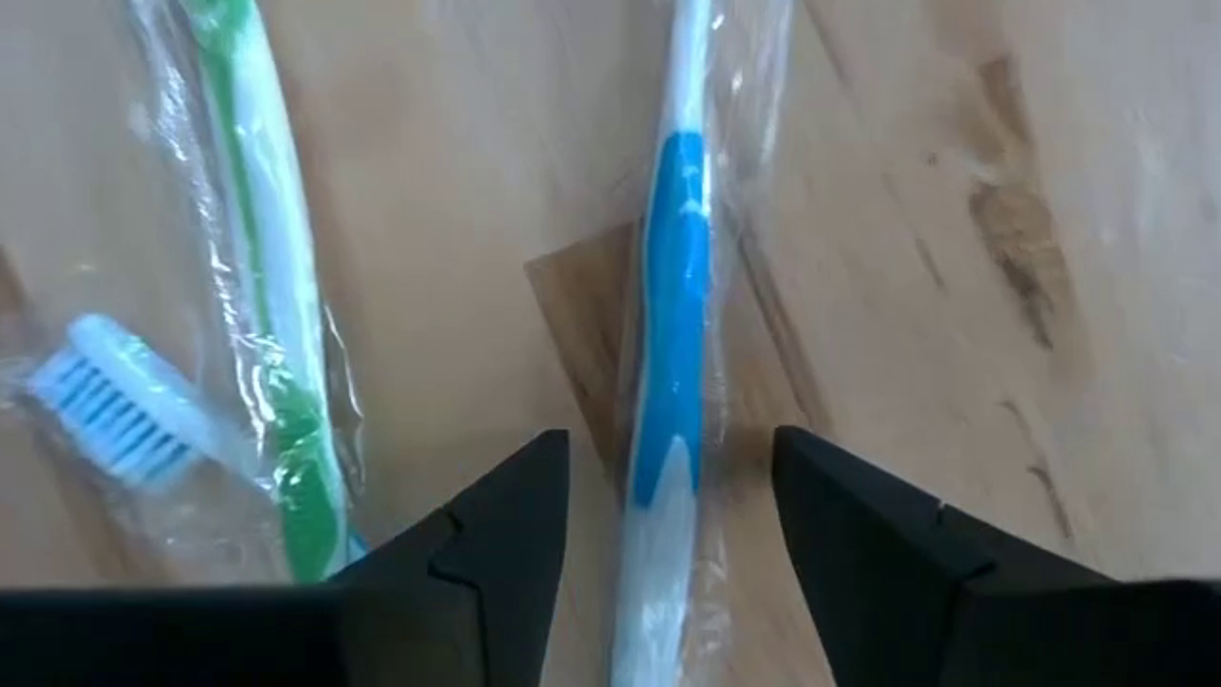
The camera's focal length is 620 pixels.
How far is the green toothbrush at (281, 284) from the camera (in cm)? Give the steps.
Physical size ≈ 1.2 cm
Edges: (248, 291), (315, 278)
Apparent size = √((315 - 248)² + (291 - 278)²) = 68 px
Distance from the camera = focal length × physical size / apparent size = 620 × 1.2 / 68 = 10.9 cm
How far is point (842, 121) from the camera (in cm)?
10.5
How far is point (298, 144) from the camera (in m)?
0.110
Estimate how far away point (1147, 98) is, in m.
0.102
